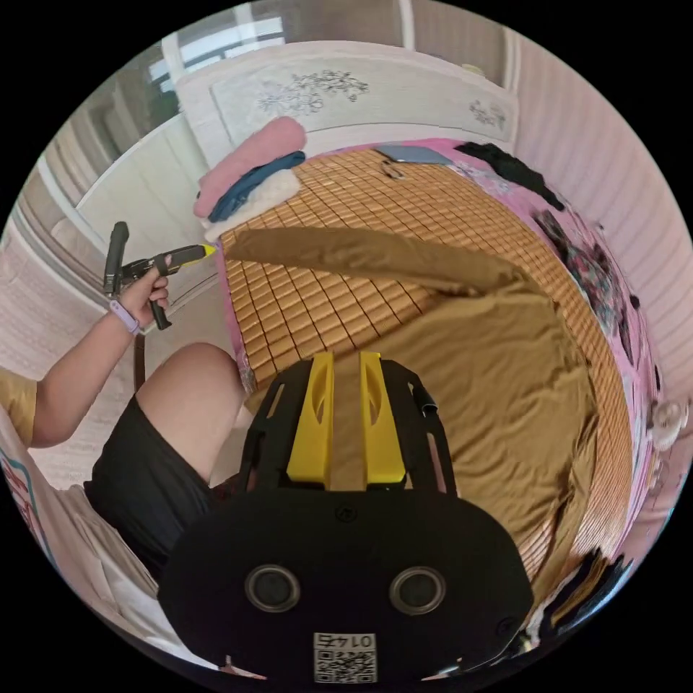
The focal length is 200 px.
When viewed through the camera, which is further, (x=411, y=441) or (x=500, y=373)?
(x=500, y=373)

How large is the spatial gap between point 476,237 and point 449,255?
0.385ft

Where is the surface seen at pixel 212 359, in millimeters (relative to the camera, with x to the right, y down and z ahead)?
(-208, 10, 281)

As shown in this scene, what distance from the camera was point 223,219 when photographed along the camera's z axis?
0.394 m

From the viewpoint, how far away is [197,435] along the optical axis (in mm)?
225

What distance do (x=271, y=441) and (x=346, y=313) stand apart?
260mm

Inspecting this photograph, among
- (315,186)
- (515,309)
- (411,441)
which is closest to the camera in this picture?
(411,441)

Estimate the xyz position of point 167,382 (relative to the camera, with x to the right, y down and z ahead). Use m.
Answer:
(-0.262, 0.042, 0.230)

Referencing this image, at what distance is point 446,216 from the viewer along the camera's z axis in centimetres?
38.8

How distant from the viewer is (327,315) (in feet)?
1.016

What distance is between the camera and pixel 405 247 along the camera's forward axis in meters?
0.352

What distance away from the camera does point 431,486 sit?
0.173 feet

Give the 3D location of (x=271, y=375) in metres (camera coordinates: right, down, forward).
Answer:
(-0.107, 0.032, 0.284)

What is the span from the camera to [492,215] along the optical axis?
15.72 inches

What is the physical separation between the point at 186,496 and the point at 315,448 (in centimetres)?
28.1

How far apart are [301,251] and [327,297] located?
12.8 centimetres

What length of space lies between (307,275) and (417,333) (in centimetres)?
21.1

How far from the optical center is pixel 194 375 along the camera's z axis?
25.2 cm

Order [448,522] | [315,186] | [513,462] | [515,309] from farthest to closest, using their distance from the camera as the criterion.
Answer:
[315,186] → [515,309] → [513,462] → [448,522]

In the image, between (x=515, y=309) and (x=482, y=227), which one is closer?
(x=515, y=309)

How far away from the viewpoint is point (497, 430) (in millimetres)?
235

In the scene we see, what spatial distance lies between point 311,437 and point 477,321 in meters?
0.335

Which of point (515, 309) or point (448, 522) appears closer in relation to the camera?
point (448, 522)
